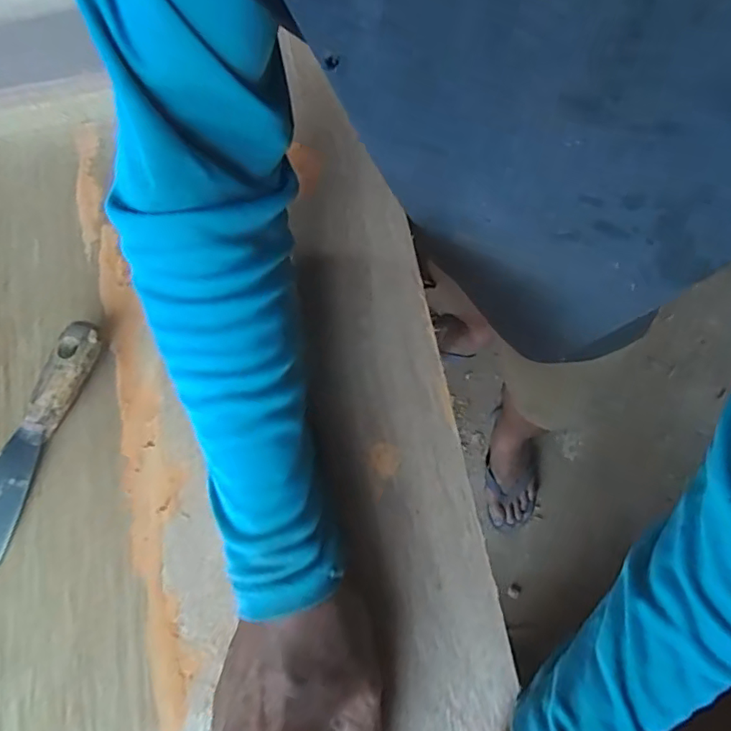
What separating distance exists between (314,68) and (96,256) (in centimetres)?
22.9

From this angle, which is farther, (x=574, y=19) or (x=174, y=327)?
(x=174, y=327)

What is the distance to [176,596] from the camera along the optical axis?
0.39 meters

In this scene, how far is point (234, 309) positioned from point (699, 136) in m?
0.24

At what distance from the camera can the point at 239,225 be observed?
30.6cm

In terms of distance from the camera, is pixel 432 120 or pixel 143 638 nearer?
pixel 432 120

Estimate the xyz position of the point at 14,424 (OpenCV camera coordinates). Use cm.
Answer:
(-24.3, 3.7, 42.7)

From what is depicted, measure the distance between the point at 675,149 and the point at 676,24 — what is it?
0.08 m

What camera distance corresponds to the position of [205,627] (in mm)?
384

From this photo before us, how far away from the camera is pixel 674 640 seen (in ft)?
0.92

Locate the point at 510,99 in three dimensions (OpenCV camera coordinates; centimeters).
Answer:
(6.6, -12.1, 23.7)

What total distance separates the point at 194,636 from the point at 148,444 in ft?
0.41

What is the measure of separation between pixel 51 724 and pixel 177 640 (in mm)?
80

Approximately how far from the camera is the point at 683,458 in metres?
1.21

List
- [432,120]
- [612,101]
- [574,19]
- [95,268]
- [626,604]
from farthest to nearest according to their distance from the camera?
[95,268] → [626,604] → [432,120] → [612,101] → [574,19]

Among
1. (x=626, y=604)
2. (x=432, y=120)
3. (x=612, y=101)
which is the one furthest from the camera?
(x=626, y=604)

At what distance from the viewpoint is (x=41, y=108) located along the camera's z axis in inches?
19.65

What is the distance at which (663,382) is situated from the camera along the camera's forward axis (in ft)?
4.00

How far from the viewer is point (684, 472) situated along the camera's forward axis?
1203mm

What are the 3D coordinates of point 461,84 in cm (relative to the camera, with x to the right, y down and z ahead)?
(4.4, -12.9, 23.9)

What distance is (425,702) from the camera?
356 mm

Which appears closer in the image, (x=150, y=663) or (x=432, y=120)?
(x=432, y=120)

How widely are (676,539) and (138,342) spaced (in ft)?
1.22
